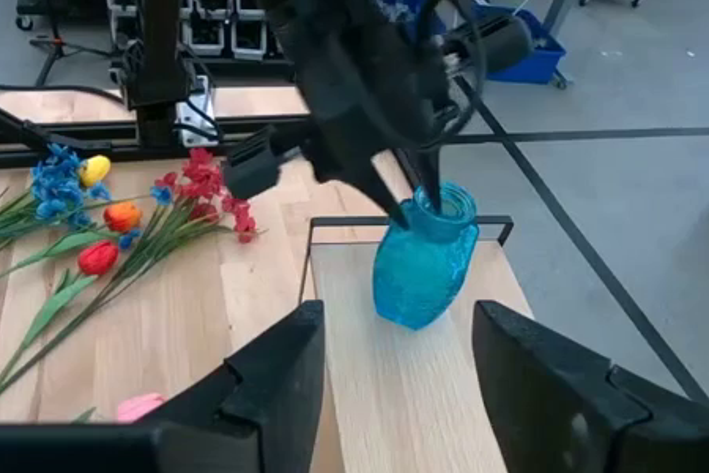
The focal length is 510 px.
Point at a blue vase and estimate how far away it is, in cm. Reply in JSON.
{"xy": [423, 268], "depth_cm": 37.4}
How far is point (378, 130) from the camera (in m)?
0.241
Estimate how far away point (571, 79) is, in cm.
296.0
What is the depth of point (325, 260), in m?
0.474
